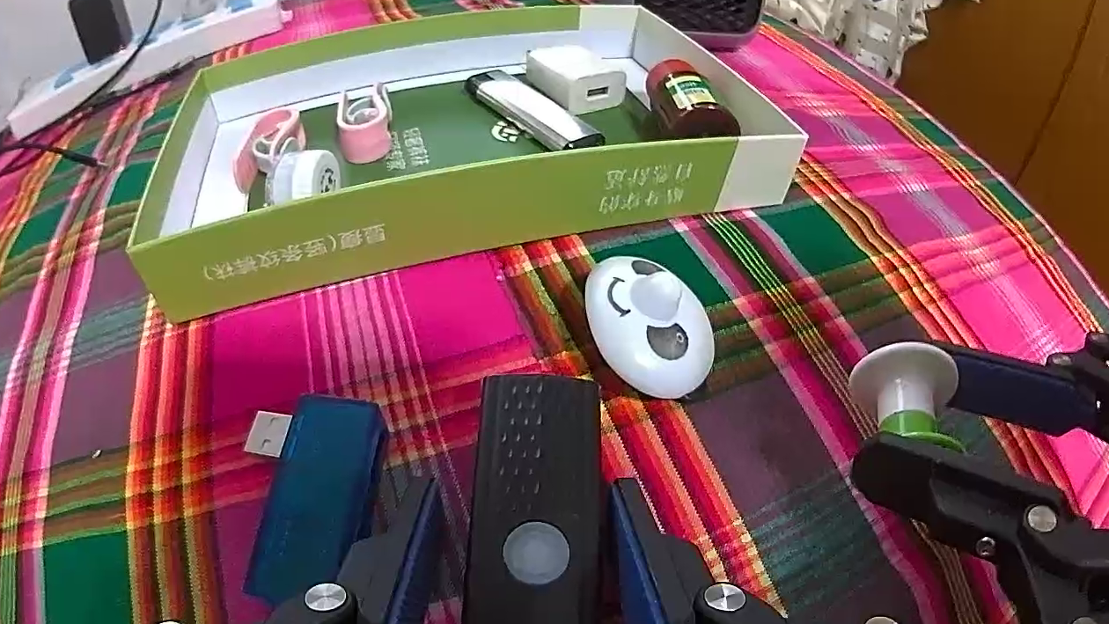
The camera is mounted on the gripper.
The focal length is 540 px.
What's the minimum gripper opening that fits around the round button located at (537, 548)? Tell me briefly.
It measures about 0.5 in.
